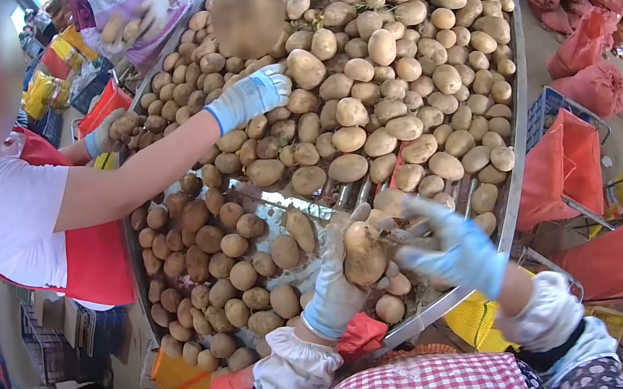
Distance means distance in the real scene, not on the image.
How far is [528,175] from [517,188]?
370 mm

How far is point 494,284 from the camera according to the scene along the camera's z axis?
0.23 metres

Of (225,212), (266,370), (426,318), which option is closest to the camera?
(266,370)

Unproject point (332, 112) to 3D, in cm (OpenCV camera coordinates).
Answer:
(3.7, -15.5, 50.3)

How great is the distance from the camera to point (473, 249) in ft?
0.84

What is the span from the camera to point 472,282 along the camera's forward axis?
0.821ft

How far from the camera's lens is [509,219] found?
38.7 cm

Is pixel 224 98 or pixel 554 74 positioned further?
pixel 554 74

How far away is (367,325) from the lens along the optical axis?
1.278 ft

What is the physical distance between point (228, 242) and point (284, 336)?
8.93 inches

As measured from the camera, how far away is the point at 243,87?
45.1 centimetres

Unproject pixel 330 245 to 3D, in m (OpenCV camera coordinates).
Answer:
(0.021, 0.057, 0.308)

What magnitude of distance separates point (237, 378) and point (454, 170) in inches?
22.28

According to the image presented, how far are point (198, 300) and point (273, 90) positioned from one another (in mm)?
425

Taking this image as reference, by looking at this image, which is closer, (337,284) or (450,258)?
(450,258)

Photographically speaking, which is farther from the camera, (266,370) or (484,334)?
(484,334)

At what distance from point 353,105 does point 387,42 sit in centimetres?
13.8

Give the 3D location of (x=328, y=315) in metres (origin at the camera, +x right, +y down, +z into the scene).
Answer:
(0.017, 0.144, 0.306)

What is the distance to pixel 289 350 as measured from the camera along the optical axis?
0.965 feet

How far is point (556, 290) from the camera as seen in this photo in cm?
20.6

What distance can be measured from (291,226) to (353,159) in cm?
16.2

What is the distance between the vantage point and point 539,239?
3.383 ft

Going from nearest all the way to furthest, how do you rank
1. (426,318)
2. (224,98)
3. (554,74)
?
(426,318)
(224,98)
(554,74)
